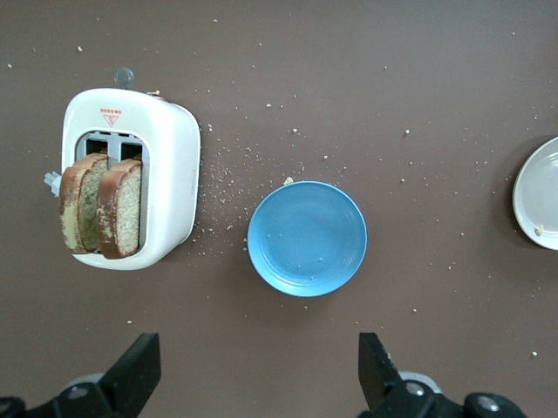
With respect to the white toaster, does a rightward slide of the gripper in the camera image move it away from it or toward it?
away from it

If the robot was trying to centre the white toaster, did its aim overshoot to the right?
yes

